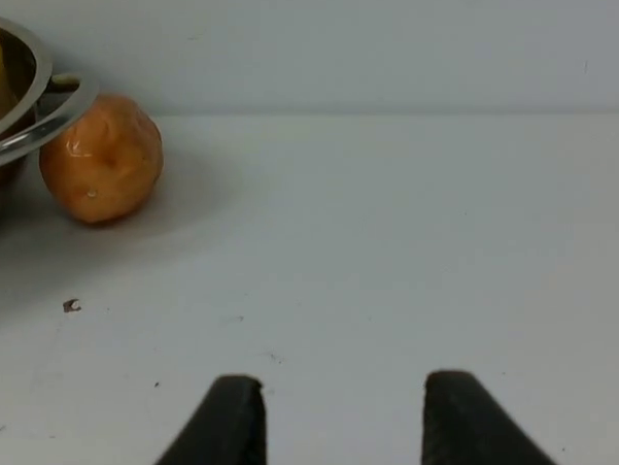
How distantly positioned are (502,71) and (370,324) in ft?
0.81

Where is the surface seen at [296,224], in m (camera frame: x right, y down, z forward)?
(-0.007, -0.004, 0.498)

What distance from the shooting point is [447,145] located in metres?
0.57

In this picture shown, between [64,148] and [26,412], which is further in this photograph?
[64,148]

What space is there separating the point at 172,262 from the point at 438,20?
0.770 feet

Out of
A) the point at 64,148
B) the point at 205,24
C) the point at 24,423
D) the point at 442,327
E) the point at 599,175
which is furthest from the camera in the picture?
the point at 205,24

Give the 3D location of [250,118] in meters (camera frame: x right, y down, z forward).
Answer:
(-0.039, -0.076, 0.620)

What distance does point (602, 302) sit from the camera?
42.6 cm

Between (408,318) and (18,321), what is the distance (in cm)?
18.1

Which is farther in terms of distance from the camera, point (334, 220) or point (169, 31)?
point (169, 31)

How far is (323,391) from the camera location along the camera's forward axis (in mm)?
385

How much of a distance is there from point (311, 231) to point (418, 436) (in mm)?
158

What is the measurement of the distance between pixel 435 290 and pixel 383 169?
0.410 feet

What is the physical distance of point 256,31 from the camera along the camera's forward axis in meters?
0.60

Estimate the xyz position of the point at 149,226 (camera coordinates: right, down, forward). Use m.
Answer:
(-0.086, -0.003, 0.505)

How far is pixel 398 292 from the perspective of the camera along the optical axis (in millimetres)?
441

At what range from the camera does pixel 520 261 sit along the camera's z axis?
457 millimetres

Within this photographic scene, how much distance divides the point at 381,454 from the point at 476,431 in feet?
0.86

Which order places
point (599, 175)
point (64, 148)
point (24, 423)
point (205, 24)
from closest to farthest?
point (24, 423) < point (64, 148) < point (599, 175) < point (205, 24)

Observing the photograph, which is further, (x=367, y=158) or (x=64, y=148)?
(x=367, y=158)

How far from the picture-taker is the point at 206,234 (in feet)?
1.62

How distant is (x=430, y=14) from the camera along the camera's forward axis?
1.892 feet

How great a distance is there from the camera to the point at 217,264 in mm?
471
